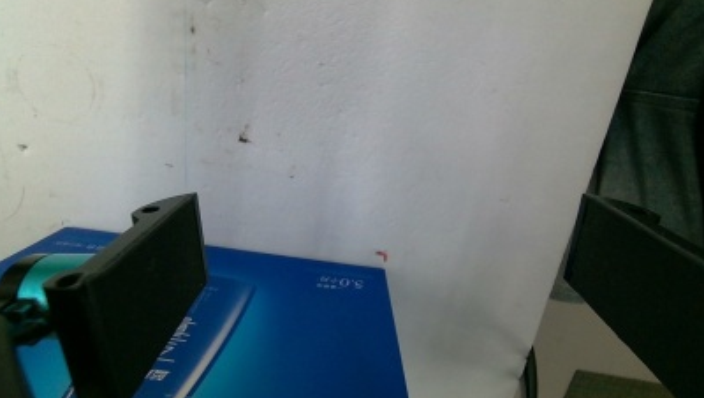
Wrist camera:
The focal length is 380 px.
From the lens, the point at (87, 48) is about 0.25 m away.
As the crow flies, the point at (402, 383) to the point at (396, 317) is 0.13 m.
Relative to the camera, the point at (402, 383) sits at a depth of 0.19 m.
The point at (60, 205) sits 0.28 m from the camera.
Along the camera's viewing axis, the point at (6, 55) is 0.25 m out.
